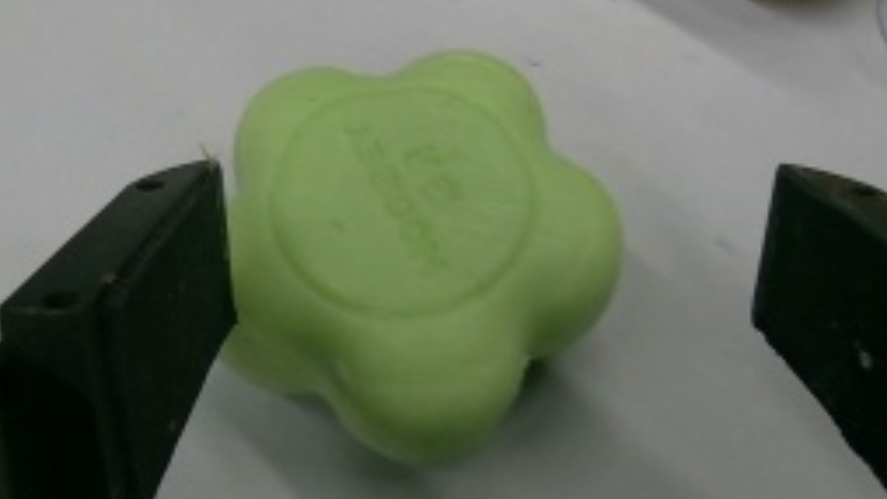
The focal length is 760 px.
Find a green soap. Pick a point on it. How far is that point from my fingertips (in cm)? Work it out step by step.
Where the fingertips would meet: at (488, 225), depth ≈ 11.2 cm
Green soap: at (427, 232), depth ≈ 10.6 cm
Forward = object depth - fingertip depth = 10.6 - 11.2 = -0.6 cm
Right of the fingertips ≈ -0.9 cm
Down from the fingertips ≈ 0.1 cm
Total distance = √(forward² + right² + down²) = √((-0.6)² + (-0.9)² + 0.1²) = 1.1 cm
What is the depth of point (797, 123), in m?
0.157
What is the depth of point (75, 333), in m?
0.062
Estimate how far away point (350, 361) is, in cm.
10.1
